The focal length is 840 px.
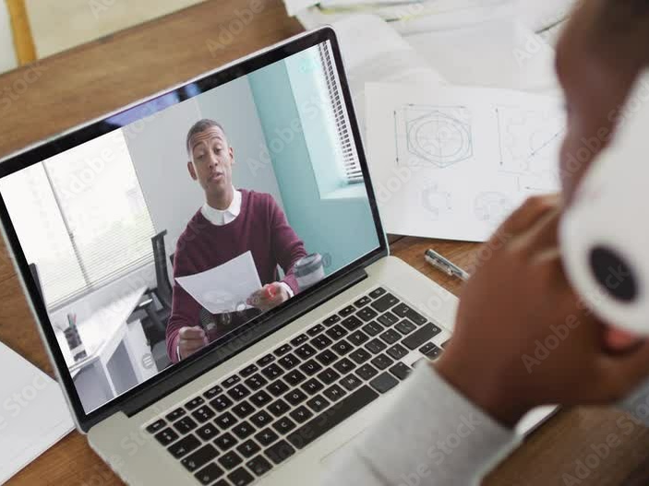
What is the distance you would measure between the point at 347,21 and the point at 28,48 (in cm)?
47

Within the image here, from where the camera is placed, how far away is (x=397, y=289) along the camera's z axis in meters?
0.78

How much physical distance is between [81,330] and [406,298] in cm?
29

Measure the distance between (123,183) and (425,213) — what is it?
0.32m

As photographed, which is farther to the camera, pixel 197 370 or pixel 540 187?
pixel 540 187

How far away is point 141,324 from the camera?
2.27ft

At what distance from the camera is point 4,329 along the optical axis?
2.62ft

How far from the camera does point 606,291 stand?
30 centimetres

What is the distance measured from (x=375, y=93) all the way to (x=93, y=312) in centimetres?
42

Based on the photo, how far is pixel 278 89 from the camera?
0.74m

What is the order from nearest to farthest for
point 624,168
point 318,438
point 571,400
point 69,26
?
point 624,168 → point 571,400 → point 318,438 → point 69,26

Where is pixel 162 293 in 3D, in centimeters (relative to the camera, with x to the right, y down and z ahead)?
(-13, 4, 70)

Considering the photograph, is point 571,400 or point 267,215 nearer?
point 571,400

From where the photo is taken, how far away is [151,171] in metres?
0.69

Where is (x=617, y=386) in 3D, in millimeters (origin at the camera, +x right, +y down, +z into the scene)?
(133, 65, 378)

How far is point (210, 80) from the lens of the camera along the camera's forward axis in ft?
2.29

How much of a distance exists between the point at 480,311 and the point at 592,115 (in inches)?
4.9

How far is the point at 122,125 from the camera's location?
67 centimetres

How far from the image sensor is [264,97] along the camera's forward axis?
0.73 meters

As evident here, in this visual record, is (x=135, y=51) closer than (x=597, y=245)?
No

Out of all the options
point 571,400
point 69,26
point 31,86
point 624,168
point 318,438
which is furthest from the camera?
point 69,26

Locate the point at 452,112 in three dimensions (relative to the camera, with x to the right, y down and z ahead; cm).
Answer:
(14, -14, 93)
